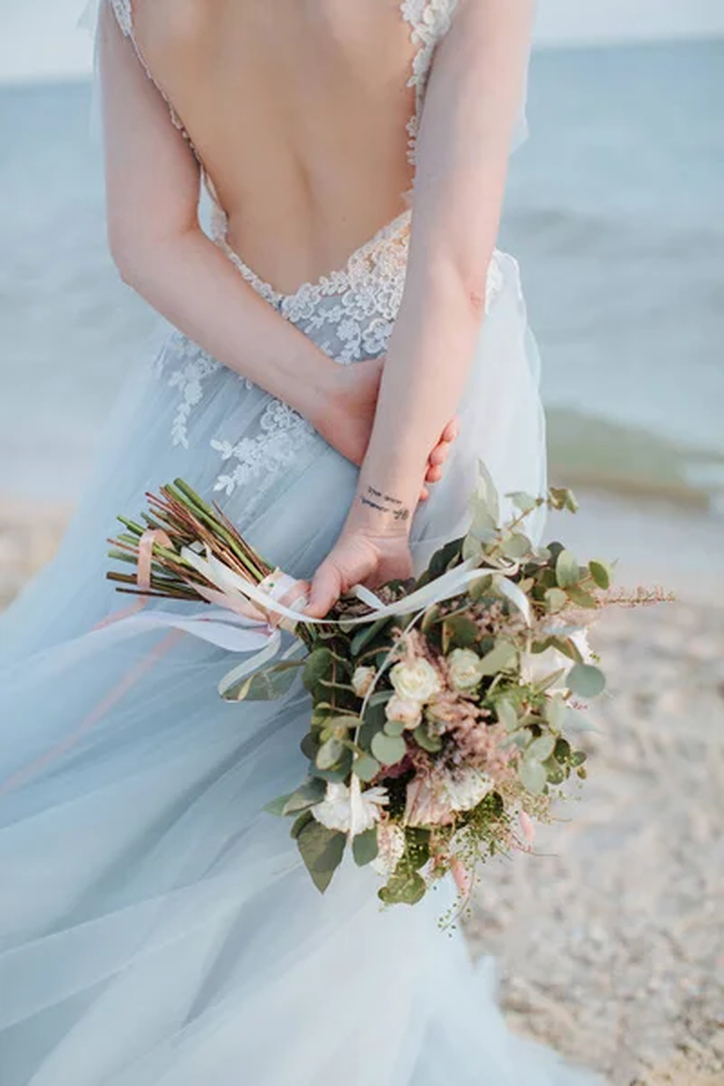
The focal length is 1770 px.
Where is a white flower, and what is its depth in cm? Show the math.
Pixel: (444, 795)
Edges: (406, 809), (491, 779)
Size in the image = √((491 - 406)² + (809 - 779)²) = 90 px
Real size ≈ 7.4 cm
Depth = focal length · real size / size in the image = 1770 · 7.4 / 90 = 145.5 cm
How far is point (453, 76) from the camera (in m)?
1.502
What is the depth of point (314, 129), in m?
1.592
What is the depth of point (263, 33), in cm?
153.4
